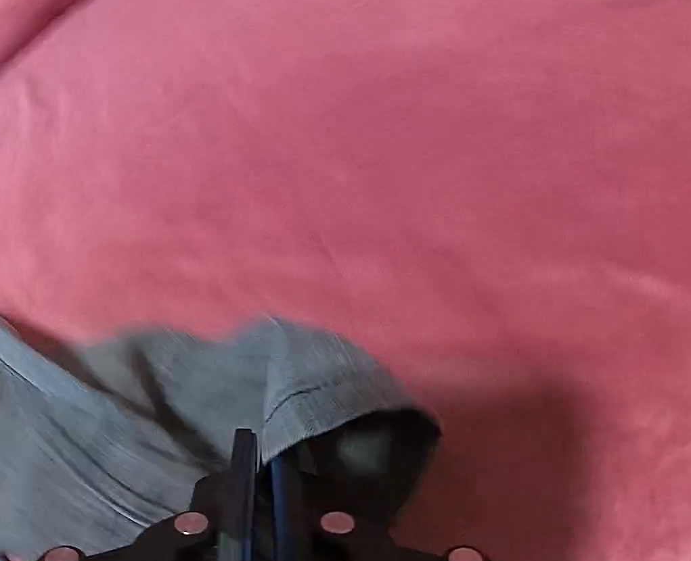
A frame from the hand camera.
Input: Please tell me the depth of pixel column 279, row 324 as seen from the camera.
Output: 14.3 centimetres
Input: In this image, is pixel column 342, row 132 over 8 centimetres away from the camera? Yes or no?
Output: yes
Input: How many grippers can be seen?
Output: There is one gripper in view.
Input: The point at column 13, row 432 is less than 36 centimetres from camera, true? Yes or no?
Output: yes
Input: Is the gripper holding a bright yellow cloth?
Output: No, the cloth at the gripper is grey, not yellow.
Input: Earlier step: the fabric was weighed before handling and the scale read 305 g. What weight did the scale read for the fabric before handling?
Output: 305 g
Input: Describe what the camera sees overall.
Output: A dark gripper at the bottom of the view is at the edge of a piece of grey fabric with a stitched hem. Behind it is a wide, slightly wrinkled pinkish-red cloth surface, with a soft shadow at the lower right.
